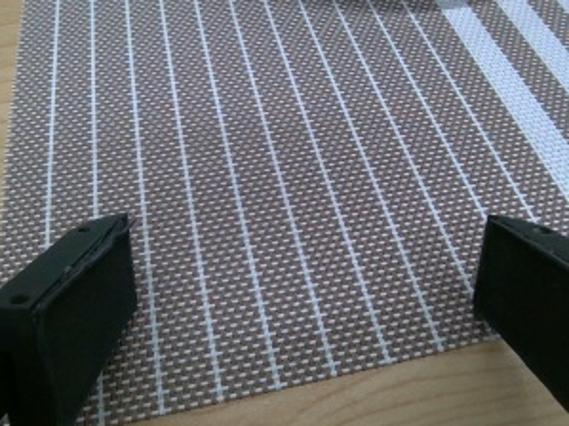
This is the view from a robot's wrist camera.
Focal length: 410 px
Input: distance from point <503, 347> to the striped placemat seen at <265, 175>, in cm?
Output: 7.4 centimeters
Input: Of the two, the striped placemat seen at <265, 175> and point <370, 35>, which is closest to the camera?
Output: The striped placemat seen at <265, 175>
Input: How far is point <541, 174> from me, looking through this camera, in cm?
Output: 12.2 centimeters
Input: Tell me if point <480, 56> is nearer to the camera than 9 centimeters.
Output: No
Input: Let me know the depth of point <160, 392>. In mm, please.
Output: 91 millimeters
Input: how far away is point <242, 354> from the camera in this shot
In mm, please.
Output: 96 millimeters
